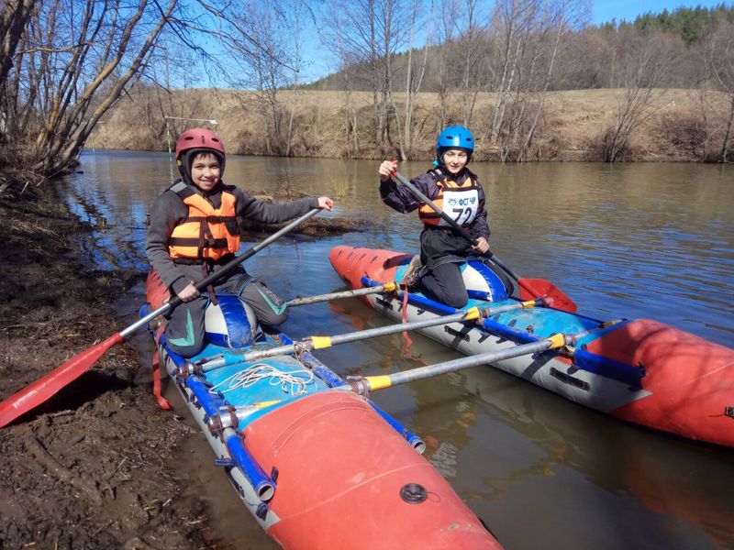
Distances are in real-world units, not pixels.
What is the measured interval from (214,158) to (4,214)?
6.42 meters

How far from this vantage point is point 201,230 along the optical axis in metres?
3.62

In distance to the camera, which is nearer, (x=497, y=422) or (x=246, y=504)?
(x=246, y=504)

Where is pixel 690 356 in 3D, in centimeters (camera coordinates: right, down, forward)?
(219, 55, 339)

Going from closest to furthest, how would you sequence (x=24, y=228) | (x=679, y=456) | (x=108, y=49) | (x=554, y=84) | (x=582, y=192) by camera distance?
(x=679, y=456)
(x=24, y=228)
(x=108, y=49)
(x=582, y=192)
(x=554, y=84)

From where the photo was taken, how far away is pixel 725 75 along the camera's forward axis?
29875mm

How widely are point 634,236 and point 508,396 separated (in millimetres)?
7140

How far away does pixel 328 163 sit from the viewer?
31359 millimetres

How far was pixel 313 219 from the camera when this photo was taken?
1022cm

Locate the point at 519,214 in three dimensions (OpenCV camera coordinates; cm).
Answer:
(372, -147, 1221)

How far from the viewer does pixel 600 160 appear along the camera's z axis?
29.5 m

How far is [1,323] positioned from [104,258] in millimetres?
3656

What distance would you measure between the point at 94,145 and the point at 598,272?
59.3m

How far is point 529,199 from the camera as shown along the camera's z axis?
14820 mm

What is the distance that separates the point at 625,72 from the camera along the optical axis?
120 ft

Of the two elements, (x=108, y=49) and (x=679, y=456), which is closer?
(x=679, y=456)

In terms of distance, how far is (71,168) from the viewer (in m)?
22.2

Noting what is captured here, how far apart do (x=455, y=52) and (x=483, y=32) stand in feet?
9.48

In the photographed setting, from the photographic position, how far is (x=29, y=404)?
116 inches

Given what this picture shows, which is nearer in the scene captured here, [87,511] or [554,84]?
[87,511]

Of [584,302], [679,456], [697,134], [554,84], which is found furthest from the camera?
[554,84]

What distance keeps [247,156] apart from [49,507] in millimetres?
41033

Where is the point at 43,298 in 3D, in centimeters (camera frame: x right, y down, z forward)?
(-319, 23, 494)
